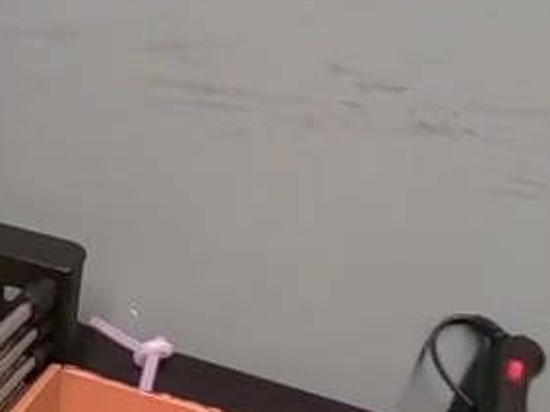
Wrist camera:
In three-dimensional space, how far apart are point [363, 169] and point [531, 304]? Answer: Looks like 113 mm.
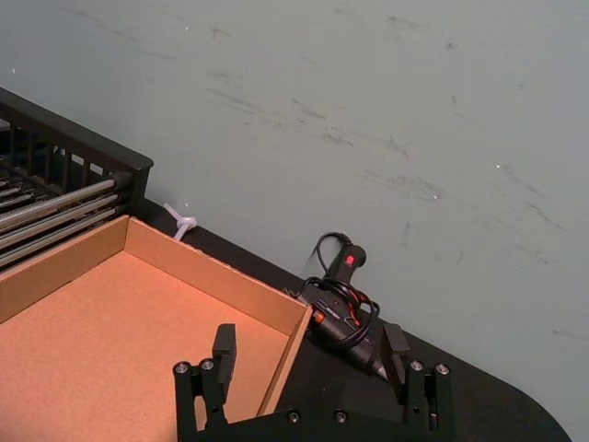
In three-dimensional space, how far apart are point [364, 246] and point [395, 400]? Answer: Looks like 159 mm.
